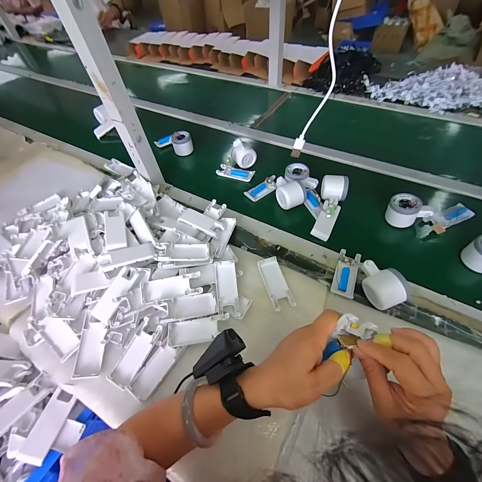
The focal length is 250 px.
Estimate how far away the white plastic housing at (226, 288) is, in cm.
45.2
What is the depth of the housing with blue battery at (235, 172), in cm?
69.1
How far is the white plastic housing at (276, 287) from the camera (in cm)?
46.1
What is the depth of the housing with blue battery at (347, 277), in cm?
47.3
